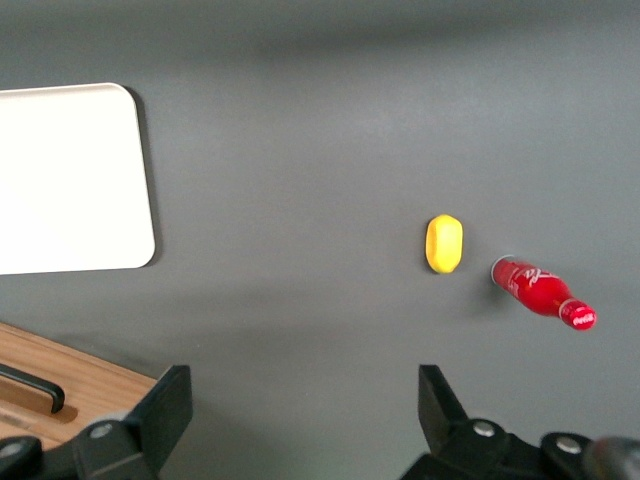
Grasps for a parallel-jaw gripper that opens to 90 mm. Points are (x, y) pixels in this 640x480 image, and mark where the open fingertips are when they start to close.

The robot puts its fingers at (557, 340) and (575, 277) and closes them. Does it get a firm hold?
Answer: Yes

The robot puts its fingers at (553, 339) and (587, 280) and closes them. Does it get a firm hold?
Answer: Yes

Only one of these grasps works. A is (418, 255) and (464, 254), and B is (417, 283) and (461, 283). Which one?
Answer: A

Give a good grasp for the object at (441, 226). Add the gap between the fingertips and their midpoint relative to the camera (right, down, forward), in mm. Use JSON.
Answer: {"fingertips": [[419, 242], [464, 242]], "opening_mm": 64, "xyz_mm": [168, 3, 552]}

